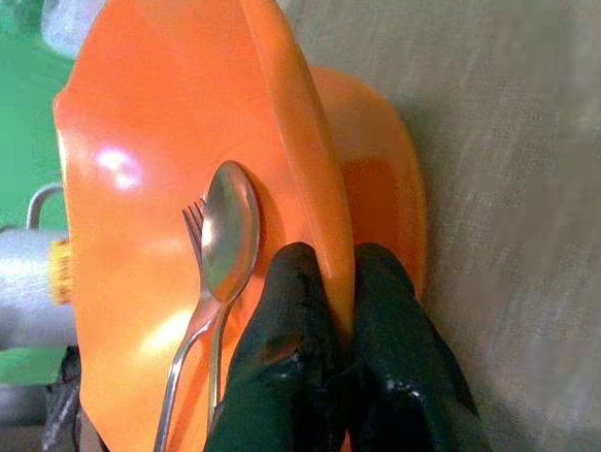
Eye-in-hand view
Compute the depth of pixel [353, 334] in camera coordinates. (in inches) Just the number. 2.7
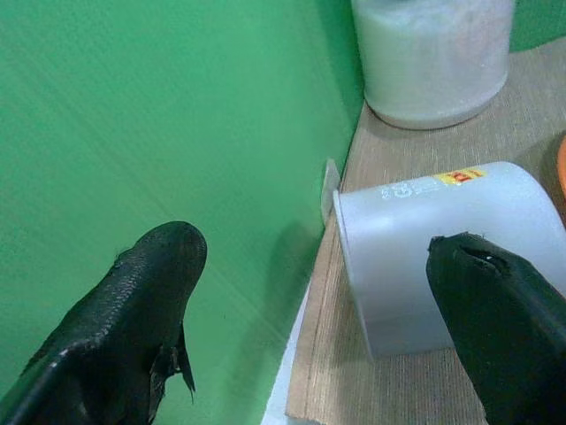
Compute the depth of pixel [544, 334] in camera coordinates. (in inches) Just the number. 2.4
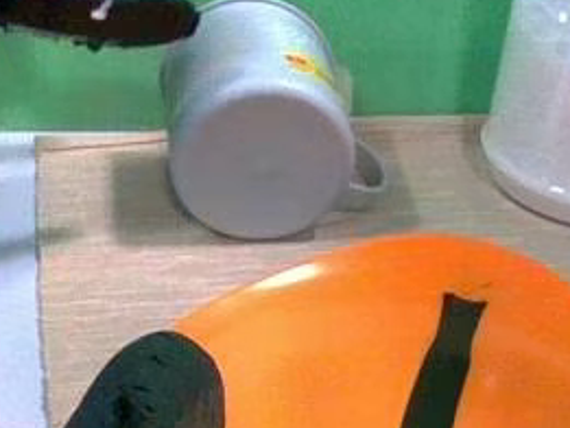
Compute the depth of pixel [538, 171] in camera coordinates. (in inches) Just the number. 16.7
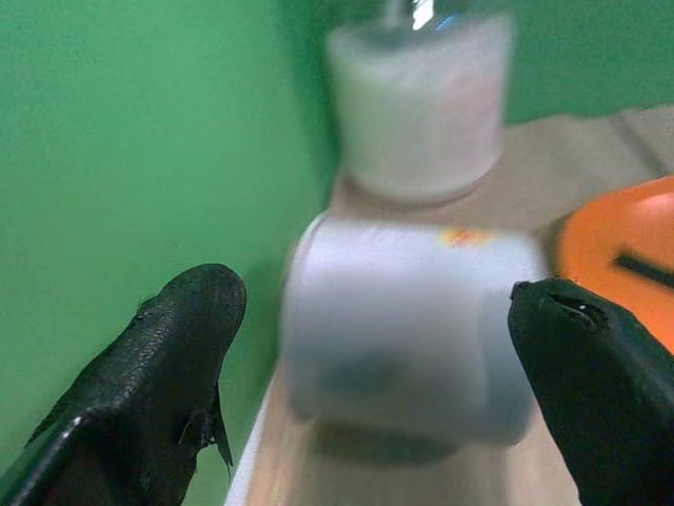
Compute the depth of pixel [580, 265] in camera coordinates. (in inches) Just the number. 9.4
